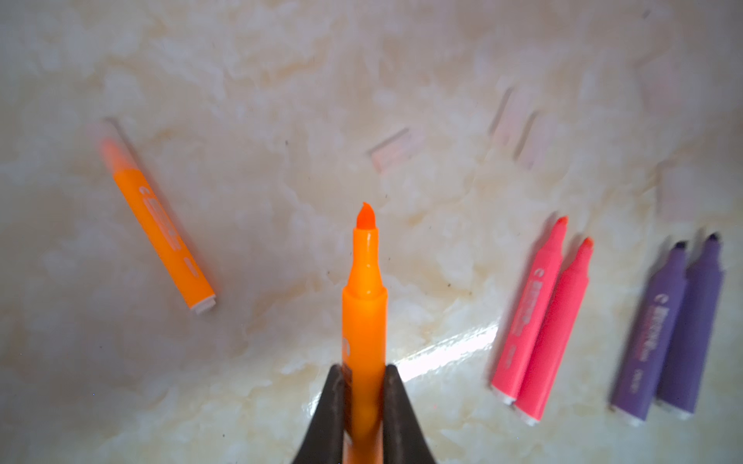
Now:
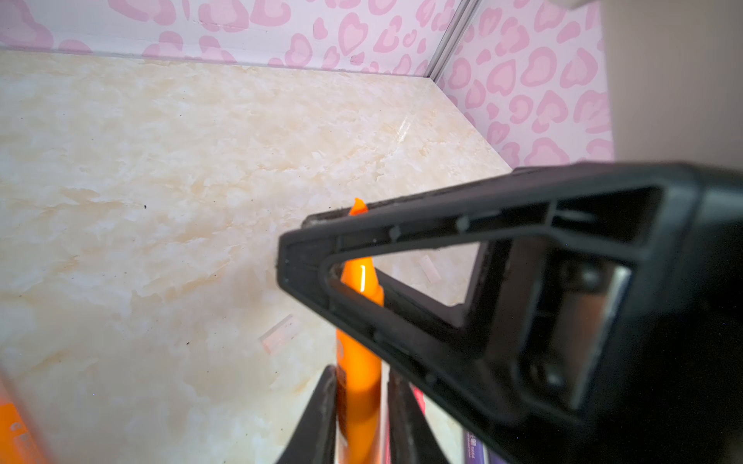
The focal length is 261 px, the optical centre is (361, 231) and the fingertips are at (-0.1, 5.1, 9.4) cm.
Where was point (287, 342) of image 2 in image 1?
[402, 162]
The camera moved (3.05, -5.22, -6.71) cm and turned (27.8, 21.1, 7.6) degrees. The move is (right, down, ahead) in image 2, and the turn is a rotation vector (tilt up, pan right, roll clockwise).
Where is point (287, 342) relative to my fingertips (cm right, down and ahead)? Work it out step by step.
In image 1: (402, 162)
Lens distortion: small, but non-square pixels can throw off triangulation
Depth: about 25.1 cm
Right of the camera: about -7.2 cm
Down from the camera: about 10.0 cm
From the fingertips = (right, down, depth) - fingertips = (-7.2, 10.0, 25.1) - (-0.1, 5.1, 9.4) = (-7.1, 4.9, 15.7) cm
Between the fingers? no
